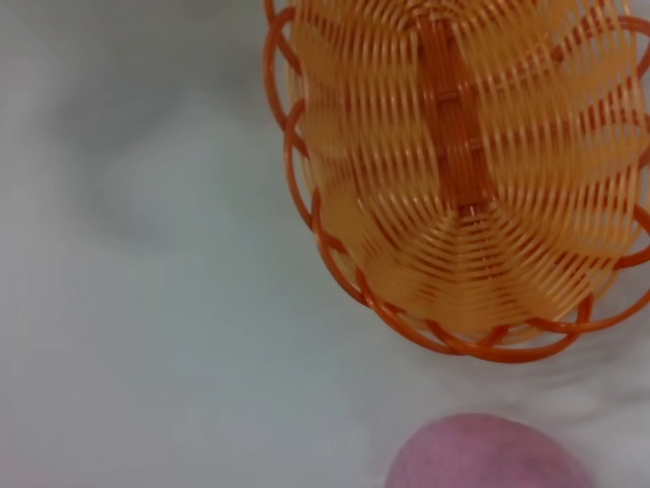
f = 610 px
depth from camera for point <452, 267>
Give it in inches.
7.9in
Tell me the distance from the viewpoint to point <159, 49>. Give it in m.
0.237m
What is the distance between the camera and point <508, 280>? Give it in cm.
19.5cm
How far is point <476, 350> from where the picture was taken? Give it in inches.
6.8in
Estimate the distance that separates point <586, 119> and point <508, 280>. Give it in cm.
5.8cm
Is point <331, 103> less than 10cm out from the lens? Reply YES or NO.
NO
